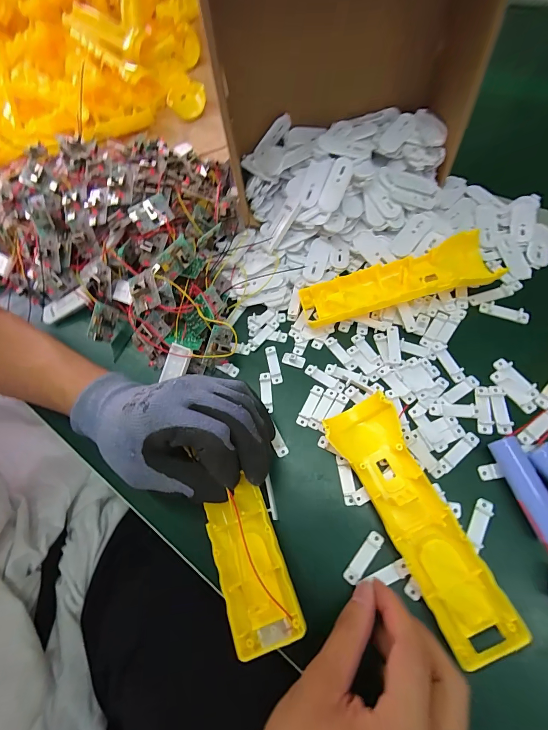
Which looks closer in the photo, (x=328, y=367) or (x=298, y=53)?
(x=328, y=367)

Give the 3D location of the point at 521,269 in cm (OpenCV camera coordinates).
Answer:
(21.5, -8.3, 28.6)

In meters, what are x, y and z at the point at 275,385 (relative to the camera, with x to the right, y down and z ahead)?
(0.001, 0.019, 0.290)

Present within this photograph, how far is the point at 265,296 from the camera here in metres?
0.317

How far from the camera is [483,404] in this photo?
9.79 inches

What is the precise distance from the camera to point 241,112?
440mm

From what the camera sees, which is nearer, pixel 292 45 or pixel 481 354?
pixel 481 354

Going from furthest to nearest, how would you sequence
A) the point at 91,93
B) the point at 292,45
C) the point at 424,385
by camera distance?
the point at 91,93, the point at 292,45, the point at 424,385

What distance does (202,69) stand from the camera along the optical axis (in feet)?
1.709

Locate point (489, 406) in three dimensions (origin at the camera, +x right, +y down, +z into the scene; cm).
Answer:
(16.2, 3.1, 24.8)

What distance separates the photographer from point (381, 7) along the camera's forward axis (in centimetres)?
29.8

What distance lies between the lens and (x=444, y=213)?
0.313m

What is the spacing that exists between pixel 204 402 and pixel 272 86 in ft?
1.373

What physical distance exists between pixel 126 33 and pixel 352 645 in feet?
2.538

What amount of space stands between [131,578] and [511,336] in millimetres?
374

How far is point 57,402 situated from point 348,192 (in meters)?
0.316

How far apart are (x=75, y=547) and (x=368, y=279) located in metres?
0.381

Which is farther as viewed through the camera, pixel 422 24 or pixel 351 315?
pixel 422 24

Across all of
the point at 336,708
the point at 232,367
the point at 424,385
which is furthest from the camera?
the point at 232,367

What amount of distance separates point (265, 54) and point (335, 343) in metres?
0.319

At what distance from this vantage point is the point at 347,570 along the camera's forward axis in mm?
225

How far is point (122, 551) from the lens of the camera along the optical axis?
304 millimetres

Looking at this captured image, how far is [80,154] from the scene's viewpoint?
0.332m
